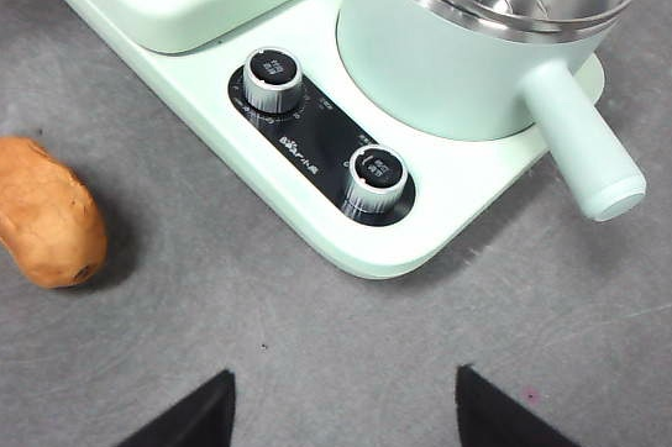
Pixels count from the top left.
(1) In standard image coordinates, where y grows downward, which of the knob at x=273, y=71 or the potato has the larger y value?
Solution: The potato.
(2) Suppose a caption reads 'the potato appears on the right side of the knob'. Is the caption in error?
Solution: Yes.
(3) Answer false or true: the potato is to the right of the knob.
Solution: False.
